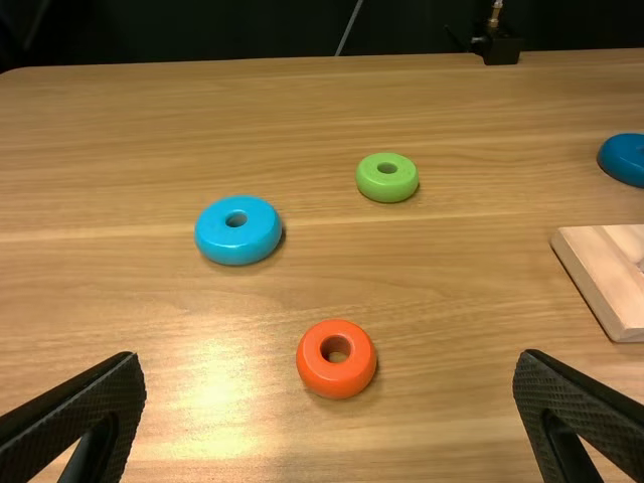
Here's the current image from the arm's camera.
Q1. The point at (x=569, y=415) or the point at (x=160, y=273), farther from camera?
A1. point at (x=160, y=273)

Q2. Find which of the point at (x=11, y=205) and the point at (x=413, y=375) lies farther from the camera.
A2. point at (x=11, y=205)

Q3. Give an estimate of the distance between the point at (x=294, y=432) and the point at (x=413, y=375). Measure in cm. Leave out the unit.
A3. 7

